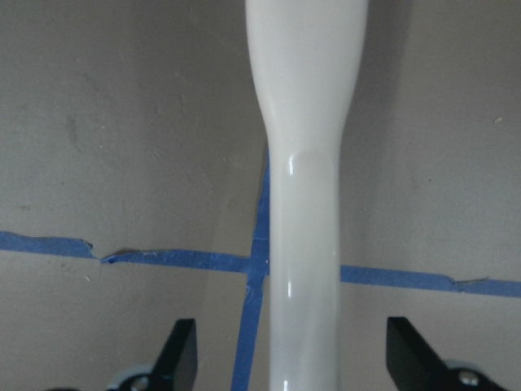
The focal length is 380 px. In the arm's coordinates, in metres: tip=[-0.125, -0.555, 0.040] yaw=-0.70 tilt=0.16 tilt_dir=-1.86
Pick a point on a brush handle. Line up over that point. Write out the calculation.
Brush handle: pixel (304, 42)
Going straight down, the gripper lands at: (279, 287)
Error right in the image ≈ 0.001 m
Error up in the image ≈ 0.113 m
Image right, in the arm's axes = (cos(yaw), sin(yaw)) = (cos(-0.70), sin(-0.70)) = (0.765, -0.644)
Image up, in the arm's axes = (-sin(yaw), cos(yaw)) = (0.644, 0.765)
Move = error right × image right + error up × image up = 0.001 × (0.765, -0.644) + 0.113 × (0.644, 0.765) = (0.074, 0.086) m
Target = tip + move = (-0.125, -0.555) + (0.074, 0.086) = (-0.051, -0.469) m
Distance to move = √(0.074² + 0.086²) = 0.113 m
Lined up to begin with (within 0.02 m)? 0.113 ≥ 0.02, so no
